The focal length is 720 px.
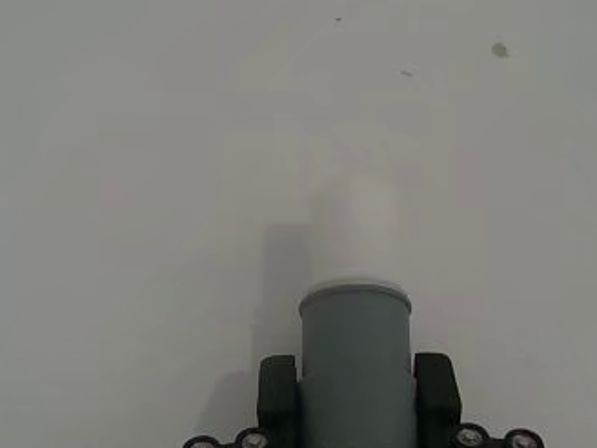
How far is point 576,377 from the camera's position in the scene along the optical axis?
0.161 metres

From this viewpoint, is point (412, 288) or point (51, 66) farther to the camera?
point (51, 66)

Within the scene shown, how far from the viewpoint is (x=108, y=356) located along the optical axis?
0.595 ft

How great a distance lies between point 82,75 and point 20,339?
0.090m

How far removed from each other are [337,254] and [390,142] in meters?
0.053

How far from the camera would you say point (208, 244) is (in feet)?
0.650

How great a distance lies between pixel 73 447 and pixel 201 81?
0.381 ft

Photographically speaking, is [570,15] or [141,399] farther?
[570,15]

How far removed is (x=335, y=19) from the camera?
0.776 ft

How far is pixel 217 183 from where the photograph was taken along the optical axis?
208 mm

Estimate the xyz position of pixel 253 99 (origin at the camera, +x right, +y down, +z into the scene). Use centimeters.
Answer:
(-1.3, -3.7, 22.3)

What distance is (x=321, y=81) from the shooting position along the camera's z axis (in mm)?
223

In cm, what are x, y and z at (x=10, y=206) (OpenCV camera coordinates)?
(-8.1, -0.4, 20.6)

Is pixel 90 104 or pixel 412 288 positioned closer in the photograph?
pixel 412 288

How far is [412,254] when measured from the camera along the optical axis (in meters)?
0.179

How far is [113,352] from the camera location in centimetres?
18.2

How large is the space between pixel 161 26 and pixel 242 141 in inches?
2.23

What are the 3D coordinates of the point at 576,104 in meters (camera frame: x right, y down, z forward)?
(0.081, -0.035, 0.210)

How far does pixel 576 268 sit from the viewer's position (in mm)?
177

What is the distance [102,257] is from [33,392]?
0.040 meters

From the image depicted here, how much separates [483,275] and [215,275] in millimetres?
70
